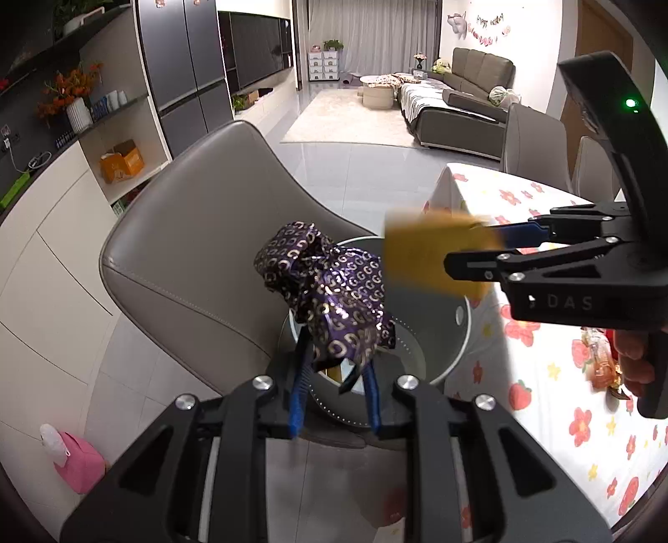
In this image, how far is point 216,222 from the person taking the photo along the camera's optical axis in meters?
0.327

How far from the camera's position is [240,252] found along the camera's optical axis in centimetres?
37.5

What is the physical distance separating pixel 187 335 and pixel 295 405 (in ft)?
0.807

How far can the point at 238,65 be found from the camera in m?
1.927

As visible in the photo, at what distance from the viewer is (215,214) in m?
0.327

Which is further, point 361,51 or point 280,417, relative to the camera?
point 361,51

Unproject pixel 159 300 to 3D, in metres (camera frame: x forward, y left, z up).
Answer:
(0.228, 0.190, -0.032)

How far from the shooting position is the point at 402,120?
105.47 inches

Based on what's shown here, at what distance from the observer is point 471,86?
223.1cm

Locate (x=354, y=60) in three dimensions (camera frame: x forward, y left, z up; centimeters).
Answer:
(424.2, -40.9, 465.6)

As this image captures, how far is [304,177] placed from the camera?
1.875 metres

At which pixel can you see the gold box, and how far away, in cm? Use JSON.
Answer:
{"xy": [430, 251], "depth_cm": 17.1}

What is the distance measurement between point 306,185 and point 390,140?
1.117m

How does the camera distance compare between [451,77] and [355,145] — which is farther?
[451,77]

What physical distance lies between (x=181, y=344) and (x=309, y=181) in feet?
5.757

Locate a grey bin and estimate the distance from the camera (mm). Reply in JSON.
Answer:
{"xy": [455, 334], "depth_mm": 309}

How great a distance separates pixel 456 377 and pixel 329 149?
87.27 inches

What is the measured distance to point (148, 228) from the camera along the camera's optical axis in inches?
8.85
